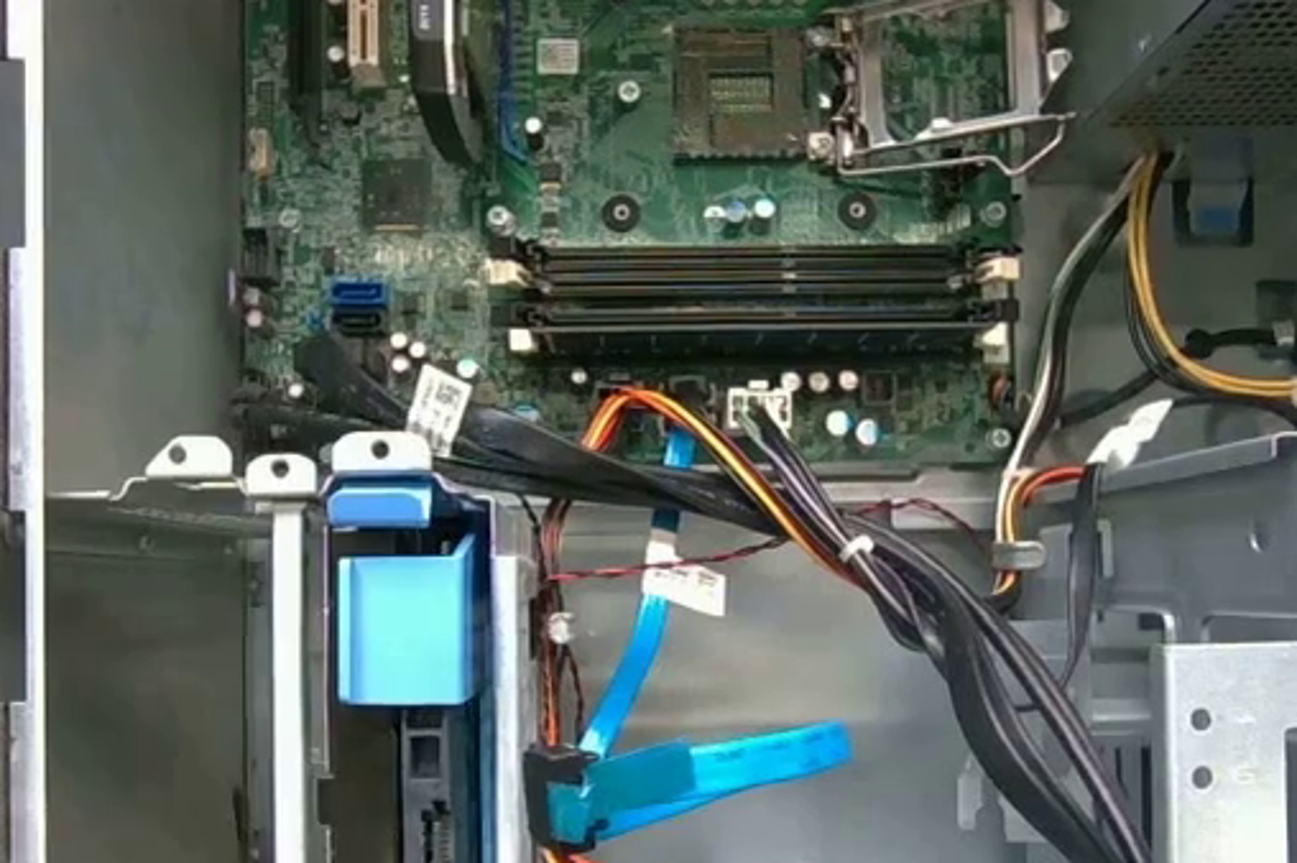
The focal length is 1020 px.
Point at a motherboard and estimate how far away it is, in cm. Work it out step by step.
Pixel: (552, 182)
Endpoints: (246, 206), (1014, 206)
Span in pixels = 1014 − 246 = 768 px
Actual span ≈ 24.3 cm
Depth = focal length × actual span ÷ span in pixels = 1020 × 24.3 ÷ 768 = 32.3 cm
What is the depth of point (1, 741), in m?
0.167
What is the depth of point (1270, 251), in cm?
33.0
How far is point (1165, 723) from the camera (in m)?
0.173
